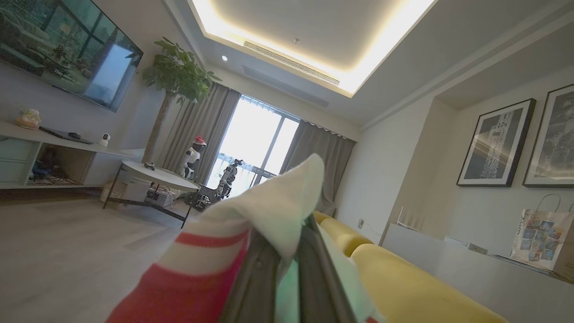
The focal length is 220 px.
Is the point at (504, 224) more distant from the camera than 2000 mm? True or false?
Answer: False.
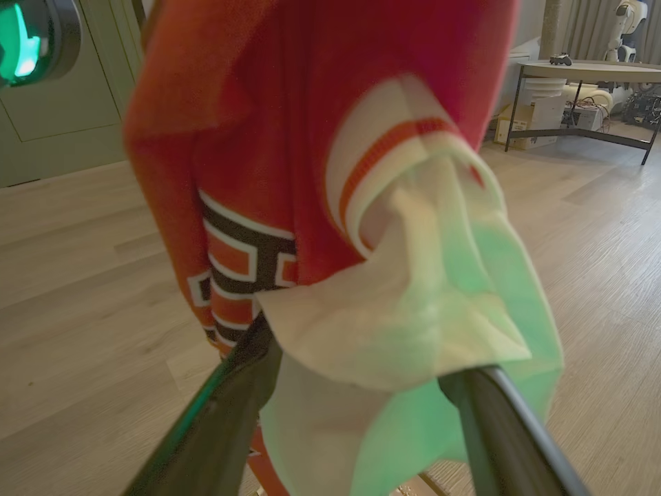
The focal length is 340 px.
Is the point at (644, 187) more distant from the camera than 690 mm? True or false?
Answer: True.
